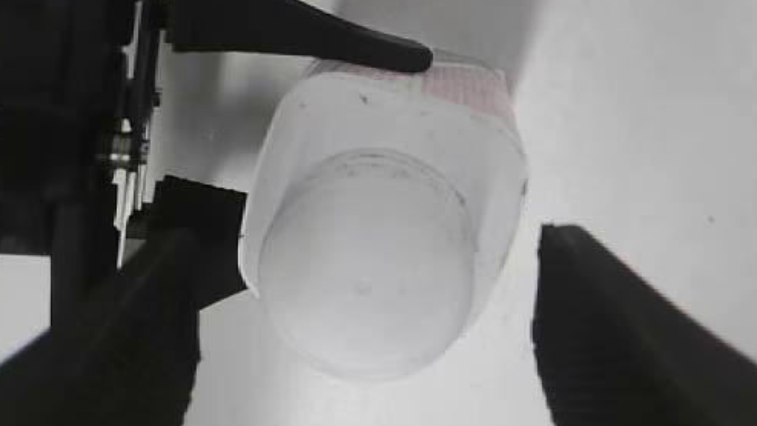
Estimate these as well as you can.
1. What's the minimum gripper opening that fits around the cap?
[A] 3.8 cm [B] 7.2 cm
A
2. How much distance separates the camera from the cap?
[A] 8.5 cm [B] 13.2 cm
B
